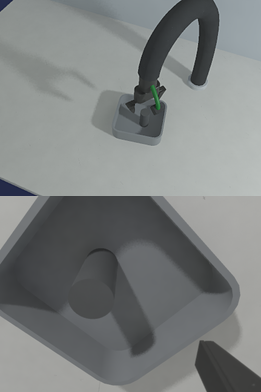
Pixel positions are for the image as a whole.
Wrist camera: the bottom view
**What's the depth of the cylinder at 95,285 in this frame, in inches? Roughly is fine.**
approximately 6 inches

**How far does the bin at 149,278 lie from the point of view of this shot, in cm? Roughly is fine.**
approximately 24 centimetres

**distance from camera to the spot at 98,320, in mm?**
approximately 268 millimetres

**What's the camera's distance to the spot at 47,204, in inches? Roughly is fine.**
approximately 6 inches

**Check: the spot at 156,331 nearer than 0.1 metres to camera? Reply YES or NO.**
NO

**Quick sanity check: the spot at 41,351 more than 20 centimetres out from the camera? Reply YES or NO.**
YES

